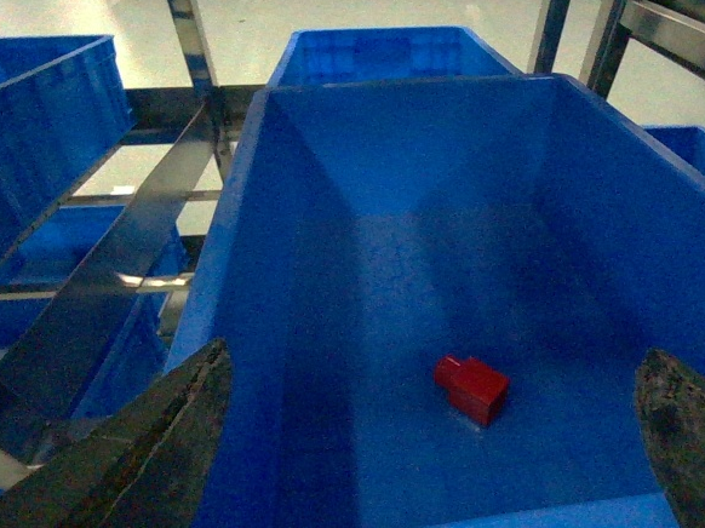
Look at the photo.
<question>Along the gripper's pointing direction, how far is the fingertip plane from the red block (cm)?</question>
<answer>19.7 cm</answer>
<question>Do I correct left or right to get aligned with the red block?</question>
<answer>Right</answer>
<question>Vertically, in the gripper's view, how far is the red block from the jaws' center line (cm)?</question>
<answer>21.1 cm down</answer>
